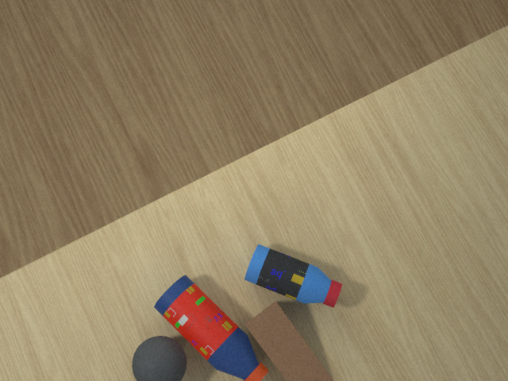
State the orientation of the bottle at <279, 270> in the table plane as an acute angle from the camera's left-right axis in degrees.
22

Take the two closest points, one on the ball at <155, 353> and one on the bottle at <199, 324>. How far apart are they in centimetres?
0.9

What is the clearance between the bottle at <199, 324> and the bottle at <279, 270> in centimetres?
4.4

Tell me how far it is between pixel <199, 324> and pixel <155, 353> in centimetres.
5.7

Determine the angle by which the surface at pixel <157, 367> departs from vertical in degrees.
82

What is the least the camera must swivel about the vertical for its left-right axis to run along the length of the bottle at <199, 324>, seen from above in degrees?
44

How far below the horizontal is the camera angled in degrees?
79

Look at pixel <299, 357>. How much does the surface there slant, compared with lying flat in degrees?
21

